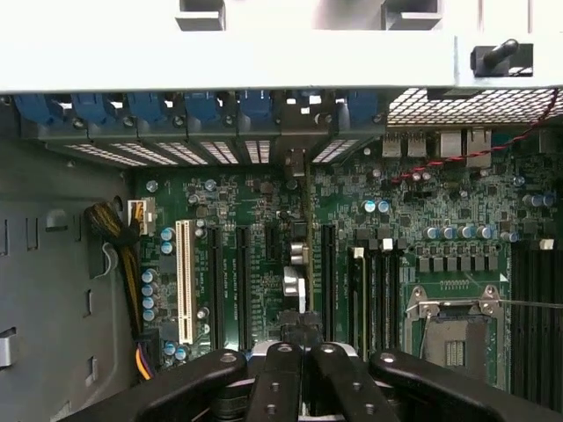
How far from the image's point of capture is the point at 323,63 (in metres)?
0.10

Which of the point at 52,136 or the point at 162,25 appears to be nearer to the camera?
the point at 52,136

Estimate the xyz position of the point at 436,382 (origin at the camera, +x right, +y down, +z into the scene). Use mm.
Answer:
(40, 43, 88)

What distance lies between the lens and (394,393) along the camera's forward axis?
0.10 metres

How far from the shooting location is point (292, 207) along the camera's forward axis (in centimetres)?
25.2

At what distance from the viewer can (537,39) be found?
10.5 cm

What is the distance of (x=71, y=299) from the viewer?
6.92 inches

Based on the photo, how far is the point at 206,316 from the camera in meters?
0.25

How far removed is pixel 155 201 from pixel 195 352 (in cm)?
11.3

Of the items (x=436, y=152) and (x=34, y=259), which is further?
(x=436, y=152)

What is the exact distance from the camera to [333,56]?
10.2 cm

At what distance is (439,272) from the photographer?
0.26 meters

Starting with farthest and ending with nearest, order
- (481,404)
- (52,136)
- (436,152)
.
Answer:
(436,152), (52,136), (481,404)

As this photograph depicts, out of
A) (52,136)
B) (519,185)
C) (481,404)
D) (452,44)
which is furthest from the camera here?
(519,185)

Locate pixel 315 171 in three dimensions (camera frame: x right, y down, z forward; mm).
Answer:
(25, -32, 253)

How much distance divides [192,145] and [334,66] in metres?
0.09

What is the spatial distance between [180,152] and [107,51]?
0.290ft

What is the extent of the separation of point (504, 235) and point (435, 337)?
92 mm

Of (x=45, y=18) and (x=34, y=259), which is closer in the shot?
(x=34, y=259)

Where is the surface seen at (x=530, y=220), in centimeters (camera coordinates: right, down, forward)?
(18.9, 0.4, 25.9)

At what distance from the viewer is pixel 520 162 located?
0.26 m

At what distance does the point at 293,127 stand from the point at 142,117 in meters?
0.06

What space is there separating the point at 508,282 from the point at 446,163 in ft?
0.34
